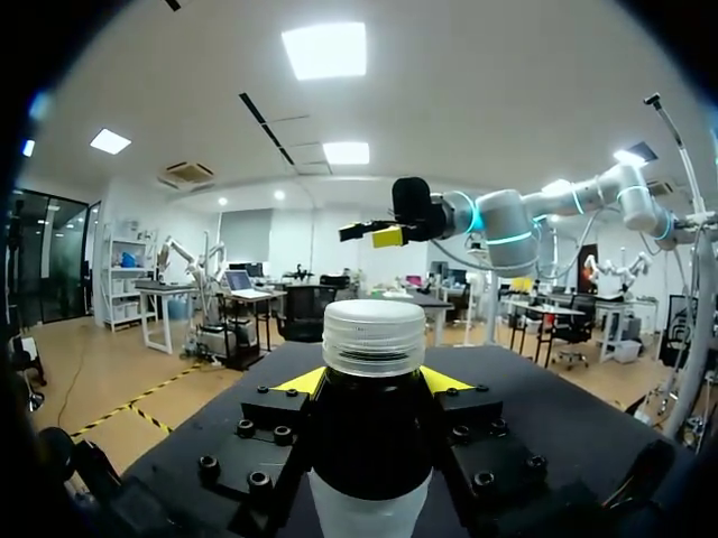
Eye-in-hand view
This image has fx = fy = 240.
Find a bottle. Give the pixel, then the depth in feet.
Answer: [369, 447], 0.3 ft
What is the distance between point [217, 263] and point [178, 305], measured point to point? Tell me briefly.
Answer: Straight-line distance, point [217, 263] to point [178, 305]: 4.3 ft.
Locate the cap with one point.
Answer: [374, 335]
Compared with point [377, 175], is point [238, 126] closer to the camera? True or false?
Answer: True.
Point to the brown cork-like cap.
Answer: I can't answer that: there isn't a brown cork-like cap in the photo.
